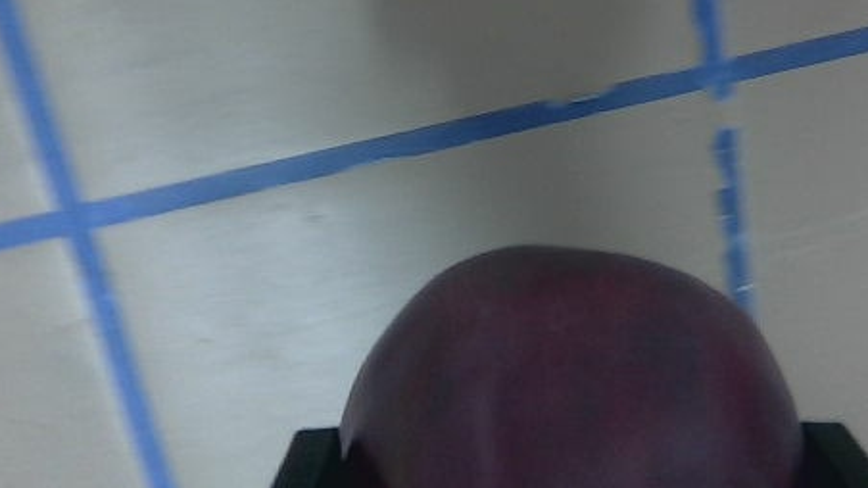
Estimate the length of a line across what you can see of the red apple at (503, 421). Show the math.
True size ≈ 7.4 cm
Endpoints: (342, 421), (797, 421)
Apparent size = 797 − 342 = 455 px
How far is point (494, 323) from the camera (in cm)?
13.9
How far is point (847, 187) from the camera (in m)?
0.360
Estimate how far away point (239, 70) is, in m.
0.314
